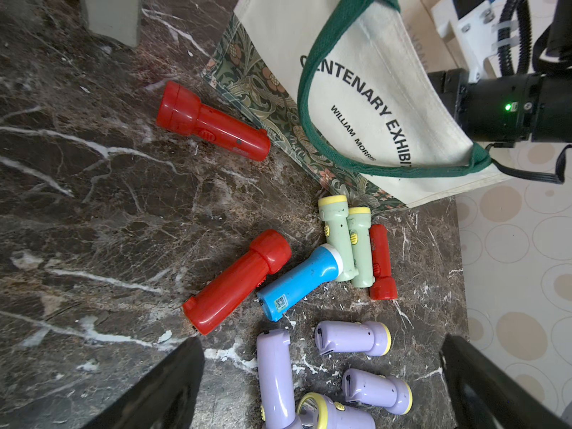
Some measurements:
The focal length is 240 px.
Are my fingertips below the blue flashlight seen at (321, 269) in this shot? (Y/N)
Y
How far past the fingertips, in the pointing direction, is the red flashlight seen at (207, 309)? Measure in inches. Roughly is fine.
4 in
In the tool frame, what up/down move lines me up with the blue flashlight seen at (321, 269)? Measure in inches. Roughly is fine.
down: 5 in
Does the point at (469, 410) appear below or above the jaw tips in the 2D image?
below
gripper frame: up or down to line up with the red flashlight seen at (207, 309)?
down
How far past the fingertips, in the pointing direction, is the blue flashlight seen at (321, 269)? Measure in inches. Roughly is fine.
7 in
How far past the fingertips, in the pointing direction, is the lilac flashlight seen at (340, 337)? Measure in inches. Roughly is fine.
6 in
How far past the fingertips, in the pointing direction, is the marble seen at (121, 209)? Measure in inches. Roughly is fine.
6 in
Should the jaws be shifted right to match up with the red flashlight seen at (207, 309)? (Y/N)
N
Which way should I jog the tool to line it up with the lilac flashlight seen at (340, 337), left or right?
right
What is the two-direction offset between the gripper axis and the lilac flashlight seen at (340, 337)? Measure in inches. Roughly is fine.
right: 1 in / down: 8 in
